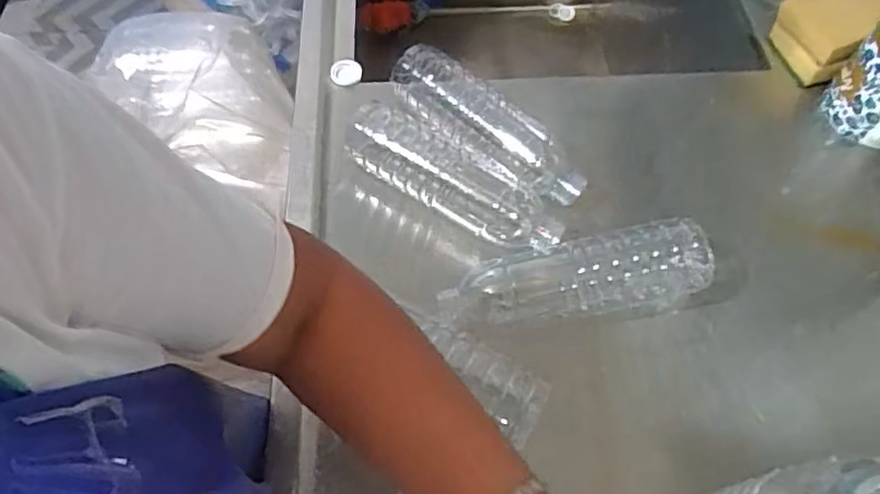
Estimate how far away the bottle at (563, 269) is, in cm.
50.0
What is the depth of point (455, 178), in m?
0.539
